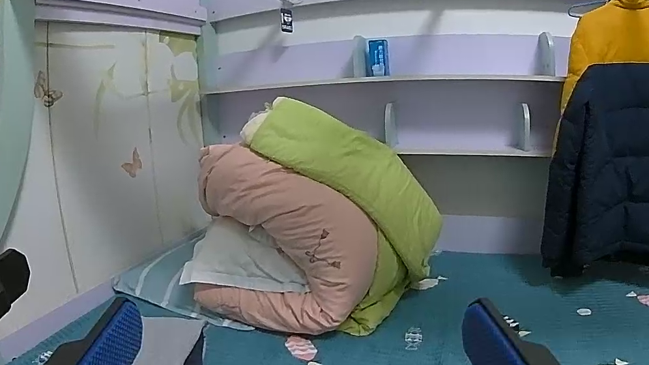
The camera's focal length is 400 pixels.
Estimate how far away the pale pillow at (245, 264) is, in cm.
106.9
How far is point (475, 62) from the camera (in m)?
1.237
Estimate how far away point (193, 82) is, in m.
1.539
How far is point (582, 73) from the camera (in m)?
0.824
